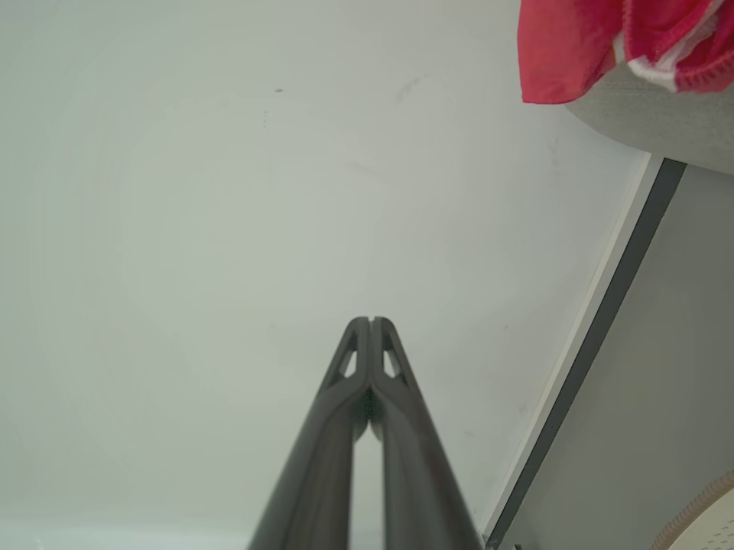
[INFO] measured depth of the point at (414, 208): 560 mm
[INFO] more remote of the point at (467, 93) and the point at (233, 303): the point at (233, 303)
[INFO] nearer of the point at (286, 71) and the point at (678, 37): the point at (678, 37)
